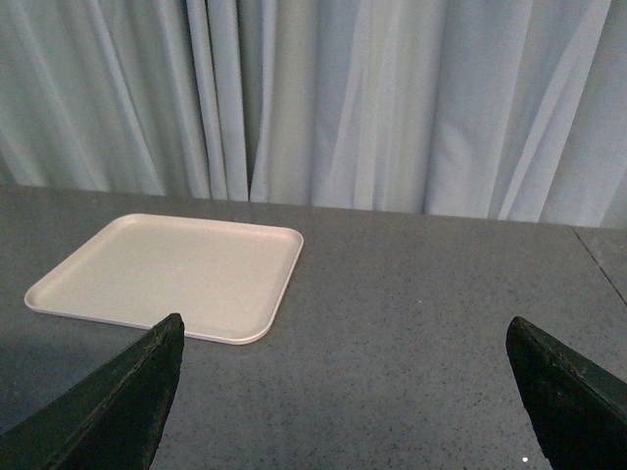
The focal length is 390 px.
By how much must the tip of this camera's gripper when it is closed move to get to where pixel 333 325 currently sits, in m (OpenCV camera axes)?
(0.014, 0.074, 0.337)

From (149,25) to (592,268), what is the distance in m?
0.71

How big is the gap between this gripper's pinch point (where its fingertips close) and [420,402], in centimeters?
29.6

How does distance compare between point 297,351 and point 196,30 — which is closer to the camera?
point 297,351

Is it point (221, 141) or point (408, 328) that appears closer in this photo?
point (408, 328)

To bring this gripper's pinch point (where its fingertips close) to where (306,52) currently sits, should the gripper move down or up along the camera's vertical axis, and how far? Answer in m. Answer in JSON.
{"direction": "up", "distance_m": 0.286}

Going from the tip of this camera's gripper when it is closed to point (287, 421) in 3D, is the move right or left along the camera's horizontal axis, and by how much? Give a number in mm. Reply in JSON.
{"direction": "left", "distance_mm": 31}

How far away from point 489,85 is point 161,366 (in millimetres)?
540

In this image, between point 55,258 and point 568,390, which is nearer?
point 568,390

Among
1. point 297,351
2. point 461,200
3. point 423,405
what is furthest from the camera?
point 461,200

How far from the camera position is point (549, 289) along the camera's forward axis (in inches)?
19.17

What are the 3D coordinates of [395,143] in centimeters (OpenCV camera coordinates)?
(12.6, -14.9, 60.2)

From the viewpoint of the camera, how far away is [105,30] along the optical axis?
564 mm

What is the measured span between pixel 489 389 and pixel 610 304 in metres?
0.23

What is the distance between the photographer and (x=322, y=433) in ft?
1.08

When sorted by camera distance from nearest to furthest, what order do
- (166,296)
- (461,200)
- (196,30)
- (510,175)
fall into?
(166,296) → (196,30) → (510,175) → (461,200)

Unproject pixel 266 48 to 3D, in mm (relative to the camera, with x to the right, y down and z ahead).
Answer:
(-64, -263, 534)

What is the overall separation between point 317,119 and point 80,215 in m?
0.44

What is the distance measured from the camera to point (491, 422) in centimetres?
33.6

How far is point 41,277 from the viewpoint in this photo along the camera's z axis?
51.6cm

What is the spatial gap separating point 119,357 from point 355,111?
0.53 metres

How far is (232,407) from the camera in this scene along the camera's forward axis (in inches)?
13.84

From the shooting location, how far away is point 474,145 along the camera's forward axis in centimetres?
55.5

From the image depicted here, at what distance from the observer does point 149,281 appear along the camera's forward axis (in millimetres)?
506

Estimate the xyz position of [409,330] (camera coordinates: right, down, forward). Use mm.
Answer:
(105, 100, 429)

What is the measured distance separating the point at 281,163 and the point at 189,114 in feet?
0.54

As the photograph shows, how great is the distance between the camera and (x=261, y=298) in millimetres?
477
